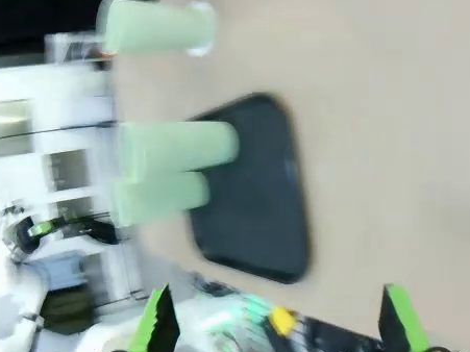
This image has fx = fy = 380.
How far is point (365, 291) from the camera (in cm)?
41.9
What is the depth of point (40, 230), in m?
0.830
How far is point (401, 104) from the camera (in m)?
0.343
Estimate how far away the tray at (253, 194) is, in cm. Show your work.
Physical size ≈ 26.6 cm
Opposite edges: (235, 101), (255, 275)
Size in pixels = √((255 - 235)² + (275 - 101)²) = 175 px
Depth = focal length × physical size / size in pixels = 380 × 26.6 / 175 = 57.8 cm
